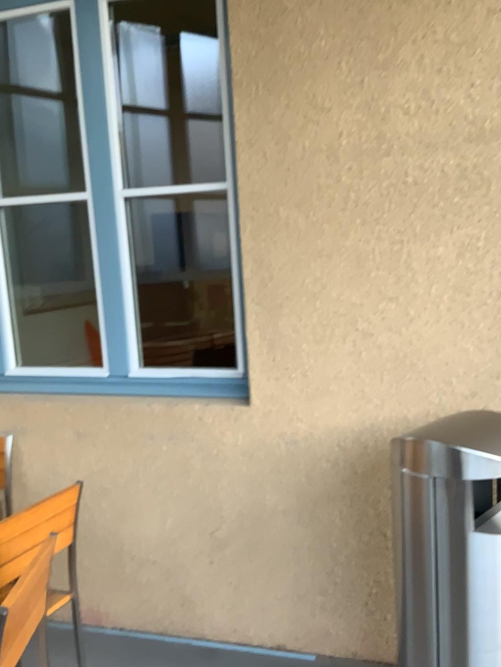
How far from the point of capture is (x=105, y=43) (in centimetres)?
303

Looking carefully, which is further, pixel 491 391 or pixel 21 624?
pixel 491 391

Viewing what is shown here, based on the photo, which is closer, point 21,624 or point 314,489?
point 21,624

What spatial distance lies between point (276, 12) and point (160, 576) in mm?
2199

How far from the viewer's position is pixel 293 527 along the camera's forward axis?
9.27 feet

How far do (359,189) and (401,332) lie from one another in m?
0.51

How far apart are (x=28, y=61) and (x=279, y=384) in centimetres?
296

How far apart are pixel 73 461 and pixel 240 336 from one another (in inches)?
36.6

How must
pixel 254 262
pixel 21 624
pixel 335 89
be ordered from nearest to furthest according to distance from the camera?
pixel 21 624 → pixel 335 89 → pixel 254 262

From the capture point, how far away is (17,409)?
3222 mm

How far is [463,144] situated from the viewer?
2429 mm

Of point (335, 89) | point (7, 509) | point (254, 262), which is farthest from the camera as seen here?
point (7, 509)

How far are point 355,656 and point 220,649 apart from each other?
543 mm

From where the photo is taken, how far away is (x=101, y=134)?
305 centimetres

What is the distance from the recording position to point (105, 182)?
3072 mm

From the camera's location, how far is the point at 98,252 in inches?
123

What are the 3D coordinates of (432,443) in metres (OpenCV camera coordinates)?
(0.50, 0.30, 2.03)

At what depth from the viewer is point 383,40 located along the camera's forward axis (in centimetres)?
247

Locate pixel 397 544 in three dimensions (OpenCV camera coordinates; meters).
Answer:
(0.46, 0.65, 2.27)

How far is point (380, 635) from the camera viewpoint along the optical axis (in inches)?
109

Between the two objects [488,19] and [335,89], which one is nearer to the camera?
[488,19]

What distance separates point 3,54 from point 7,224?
1.00 m

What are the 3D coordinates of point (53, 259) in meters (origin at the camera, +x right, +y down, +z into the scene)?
(-1.25, -0.47, 4.80)
